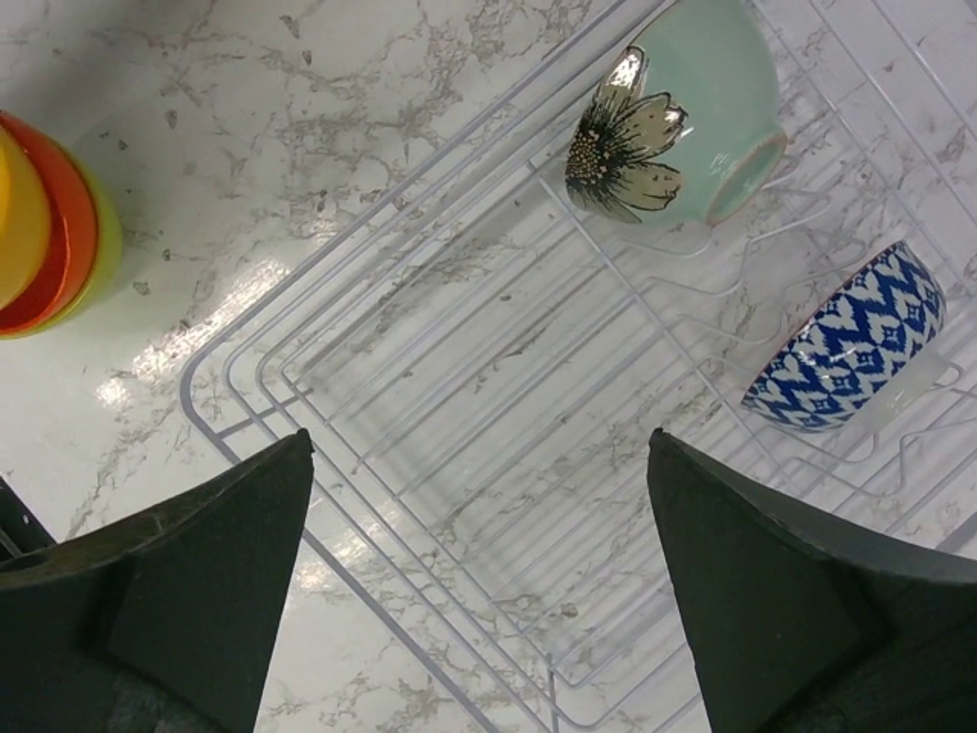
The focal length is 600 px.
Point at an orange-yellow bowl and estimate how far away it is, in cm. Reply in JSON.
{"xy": [25, 209], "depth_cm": 25.7}
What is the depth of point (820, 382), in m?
0.281
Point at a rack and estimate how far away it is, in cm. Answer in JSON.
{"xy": [483, 351], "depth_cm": 37.9}
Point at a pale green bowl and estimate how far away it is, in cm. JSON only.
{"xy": [680, 138], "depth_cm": 25.9}
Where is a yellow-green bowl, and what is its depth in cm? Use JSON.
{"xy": [110, 229], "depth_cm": 31.8}
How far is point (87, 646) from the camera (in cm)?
6.7
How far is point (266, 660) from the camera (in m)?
0.121
